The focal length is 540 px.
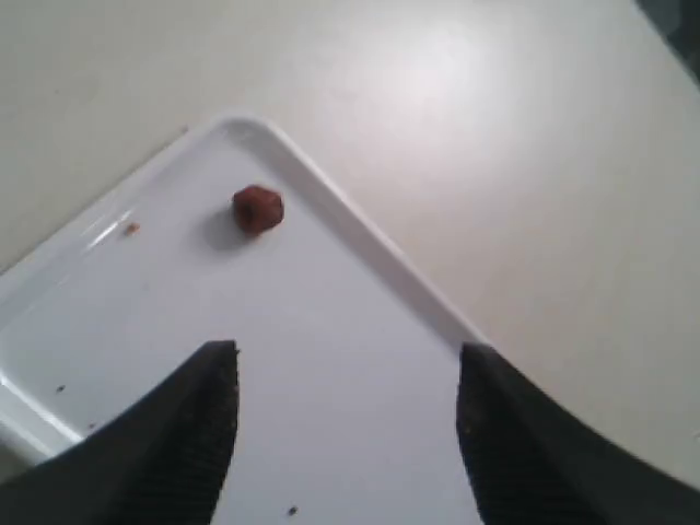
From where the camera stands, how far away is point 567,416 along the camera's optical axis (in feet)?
0.29

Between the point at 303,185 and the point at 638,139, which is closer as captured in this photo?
the point at 303,185

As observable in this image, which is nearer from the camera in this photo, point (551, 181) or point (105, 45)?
point (105, 45)

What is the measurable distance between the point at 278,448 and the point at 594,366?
0.27m

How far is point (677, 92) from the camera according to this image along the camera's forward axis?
68.0 centimetres

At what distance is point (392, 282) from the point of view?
1.070 ft

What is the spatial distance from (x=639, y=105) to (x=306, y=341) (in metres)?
0.52

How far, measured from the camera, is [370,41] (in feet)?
1.28

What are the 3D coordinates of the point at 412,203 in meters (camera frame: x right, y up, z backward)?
(0.043, 0.023, -0.360)

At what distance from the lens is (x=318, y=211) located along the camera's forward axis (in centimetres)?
31.2

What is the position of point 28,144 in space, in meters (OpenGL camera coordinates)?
(-0.140, 0.041, -0.238)

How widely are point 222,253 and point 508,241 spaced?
8.88 inches

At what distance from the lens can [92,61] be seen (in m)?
0.27

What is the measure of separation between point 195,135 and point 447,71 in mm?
233

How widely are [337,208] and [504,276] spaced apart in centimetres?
14.6

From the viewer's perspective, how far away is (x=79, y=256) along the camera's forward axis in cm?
23.3

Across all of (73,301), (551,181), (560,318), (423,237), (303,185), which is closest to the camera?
(73,301)

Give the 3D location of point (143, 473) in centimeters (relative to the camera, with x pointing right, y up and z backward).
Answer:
(-2.6, -3.0, -6.9)

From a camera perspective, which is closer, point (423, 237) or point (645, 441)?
point (423, 237)

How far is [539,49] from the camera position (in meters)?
0.52

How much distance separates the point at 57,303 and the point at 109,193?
0.177 feet

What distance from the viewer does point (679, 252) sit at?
546 mm

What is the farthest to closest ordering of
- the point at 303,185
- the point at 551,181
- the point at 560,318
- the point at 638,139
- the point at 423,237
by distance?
the point at 638,139, the point at 551,181, the point at 560,318, the point at 423,237, the point at 303,185
